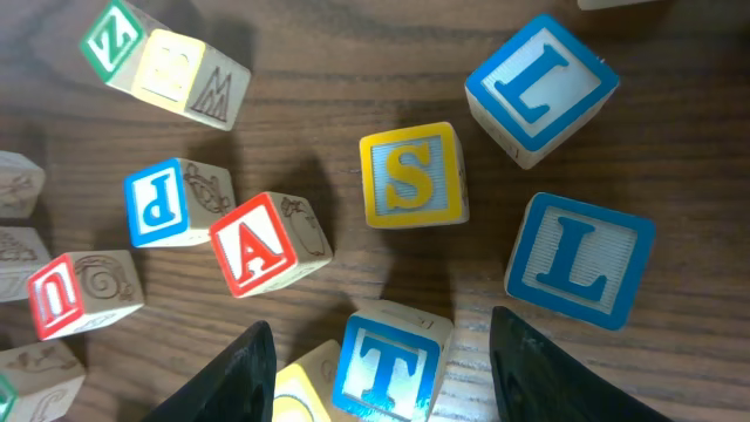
(1) Reading the photo as a north-up map, which of the green block near (110, 41) or the blue block near (581, 251) would you reach first when walking in from its southern edge?
Solution: The blue block.
(2) Which side edge of the image is the green block near (110, 41) not close to, right or left?
Solution: Right.
(3) To get the green block near (110, 41) more centred, should the arm rotate the camera a bit right?
Solution: No.
(4) A mislabeled point sits on the yellow block near (172, 54) although it was supposed to mark the blue block near (581, 251). Is the mistake an offset to the right or left?
Solution: Left.
(5) To extend this photo's scene beyond the yellow block near (172, 54), continuing away from the gripper, should I add canvas on the left or right edge?
Solution: Left.
